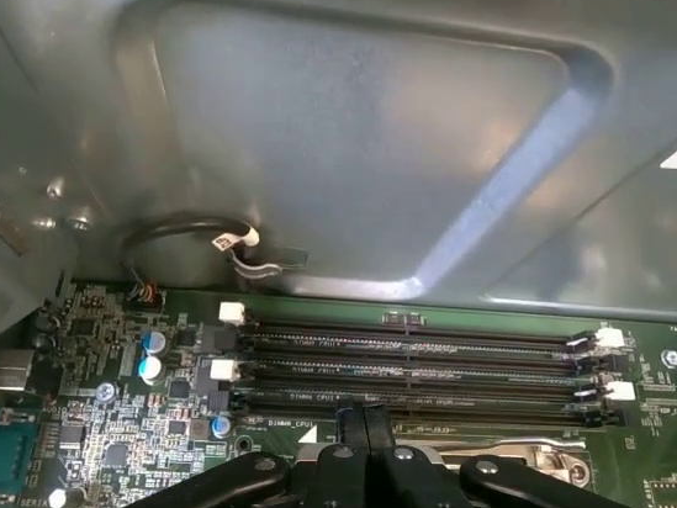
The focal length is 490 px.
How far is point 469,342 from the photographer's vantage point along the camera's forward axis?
196 mm

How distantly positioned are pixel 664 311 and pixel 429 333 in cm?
10.3

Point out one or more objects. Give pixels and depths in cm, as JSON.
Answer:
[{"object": "grey case wall", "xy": [360, 132], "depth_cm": 11.1}]

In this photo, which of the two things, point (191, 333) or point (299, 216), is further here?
point (191, 333)

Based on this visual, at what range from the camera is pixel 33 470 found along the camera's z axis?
0.154m

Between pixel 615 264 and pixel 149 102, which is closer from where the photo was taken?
pixel 149 102

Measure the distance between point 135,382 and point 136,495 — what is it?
0.037 metres

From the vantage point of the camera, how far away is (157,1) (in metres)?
0.077

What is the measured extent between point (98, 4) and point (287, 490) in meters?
0.099

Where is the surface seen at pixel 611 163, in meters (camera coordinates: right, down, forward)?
(0.063, -0.021, 0.114)

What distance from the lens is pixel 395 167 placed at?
12.3 cm

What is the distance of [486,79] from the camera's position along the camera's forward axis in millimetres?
95

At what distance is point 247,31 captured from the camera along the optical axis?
85 millimetres

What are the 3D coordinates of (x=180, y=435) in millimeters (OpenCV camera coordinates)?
(-55, 64, 166)

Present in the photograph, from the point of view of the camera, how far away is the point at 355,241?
16.1 centimetres

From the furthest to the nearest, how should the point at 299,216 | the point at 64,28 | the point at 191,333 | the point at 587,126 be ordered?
the point at 191,333 → the point at 299,216 → the point at 587,126 → the point at 64,28

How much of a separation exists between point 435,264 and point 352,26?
10.4 cm

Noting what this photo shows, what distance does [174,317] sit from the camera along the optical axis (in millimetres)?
183
